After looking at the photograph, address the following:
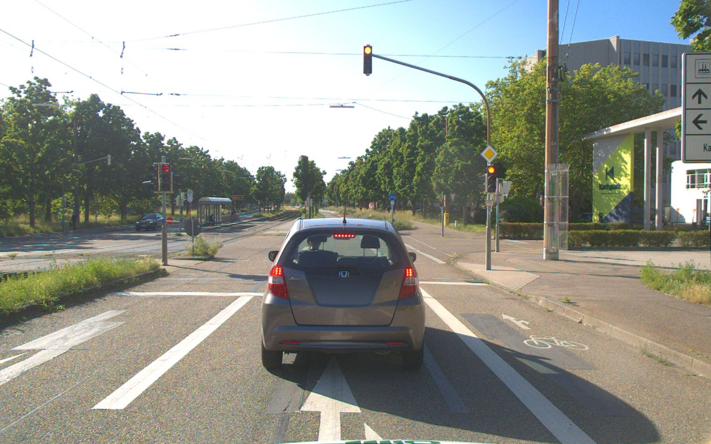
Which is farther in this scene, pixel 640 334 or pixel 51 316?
pixel 51 316

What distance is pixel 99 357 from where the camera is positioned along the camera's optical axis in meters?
6.56

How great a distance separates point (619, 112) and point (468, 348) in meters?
52.7

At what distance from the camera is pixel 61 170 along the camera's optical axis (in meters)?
54.5

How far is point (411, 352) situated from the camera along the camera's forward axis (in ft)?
19.6

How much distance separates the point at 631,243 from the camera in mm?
32173

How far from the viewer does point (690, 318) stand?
9.13 m

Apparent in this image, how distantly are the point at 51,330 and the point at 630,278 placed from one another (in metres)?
13.1

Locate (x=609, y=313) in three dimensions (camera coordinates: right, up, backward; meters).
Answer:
(3.92, -1.44, -9.45)

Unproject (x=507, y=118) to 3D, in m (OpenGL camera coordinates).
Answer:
(16.23, 10.55, -66.36)

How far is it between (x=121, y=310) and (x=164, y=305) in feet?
2.32

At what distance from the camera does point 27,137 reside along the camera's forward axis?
52.6 meters

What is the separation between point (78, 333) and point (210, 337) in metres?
1.87

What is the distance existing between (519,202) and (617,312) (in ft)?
139

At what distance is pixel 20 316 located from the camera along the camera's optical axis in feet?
29.1

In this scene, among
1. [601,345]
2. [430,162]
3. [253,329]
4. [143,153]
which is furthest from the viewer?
[143,153]

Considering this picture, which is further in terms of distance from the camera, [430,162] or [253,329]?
[430,162]

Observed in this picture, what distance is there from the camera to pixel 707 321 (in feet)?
29.1

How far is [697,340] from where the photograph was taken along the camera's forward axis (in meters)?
7.42

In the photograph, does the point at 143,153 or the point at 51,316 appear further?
the point at 143,153

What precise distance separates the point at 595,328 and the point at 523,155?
47807 millimetres

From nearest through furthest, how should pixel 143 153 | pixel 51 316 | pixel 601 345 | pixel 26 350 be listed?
pixel 26 350 < pixel 601 345 < pixel 51 316 < pixel 143 153

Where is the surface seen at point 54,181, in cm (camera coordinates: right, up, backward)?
(-2849, 329, -5561)
